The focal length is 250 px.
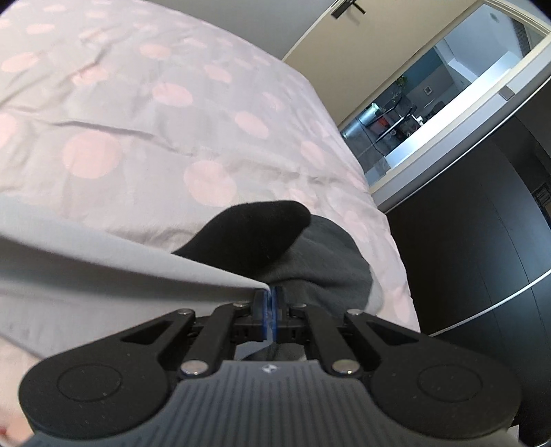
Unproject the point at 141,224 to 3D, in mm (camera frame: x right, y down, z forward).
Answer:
(-122, -9, 221)

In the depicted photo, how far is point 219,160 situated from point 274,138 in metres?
0.16

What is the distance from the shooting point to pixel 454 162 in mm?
1169

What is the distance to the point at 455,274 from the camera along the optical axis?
1.08 meters

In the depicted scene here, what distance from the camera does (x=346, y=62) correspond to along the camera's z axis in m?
1.42

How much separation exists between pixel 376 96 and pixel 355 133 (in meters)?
1.53

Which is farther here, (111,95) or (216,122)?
(216,122)

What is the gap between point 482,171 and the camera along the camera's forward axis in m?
1.02

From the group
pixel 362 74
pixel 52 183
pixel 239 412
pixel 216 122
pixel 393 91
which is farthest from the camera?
pixel 393 91

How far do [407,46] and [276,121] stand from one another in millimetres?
1669

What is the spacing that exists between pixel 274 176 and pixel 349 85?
165.4cm

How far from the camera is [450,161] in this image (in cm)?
118.0

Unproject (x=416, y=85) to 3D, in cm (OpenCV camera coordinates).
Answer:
(281.0, -285.7, 381.7)

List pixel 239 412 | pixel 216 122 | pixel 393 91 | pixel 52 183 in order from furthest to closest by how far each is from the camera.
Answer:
pixel 393 91 > pixel 216 122 > pixel 52 183 > pixel 239 412

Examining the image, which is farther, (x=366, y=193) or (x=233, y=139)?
(x=366, y=193)

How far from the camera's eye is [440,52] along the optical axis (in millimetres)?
3138

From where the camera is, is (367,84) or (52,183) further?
(367,84)

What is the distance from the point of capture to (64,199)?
0.18 meters

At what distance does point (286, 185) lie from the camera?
0.39 metres

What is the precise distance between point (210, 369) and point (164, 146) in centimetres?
28.9

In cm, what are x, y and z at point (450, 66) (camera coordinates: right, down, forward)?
(345.0, -323.2, 328.4)

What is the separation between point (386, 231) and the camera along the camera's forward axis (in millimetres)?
544

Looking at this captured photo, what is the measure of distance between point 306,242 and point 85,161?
0.26 metres
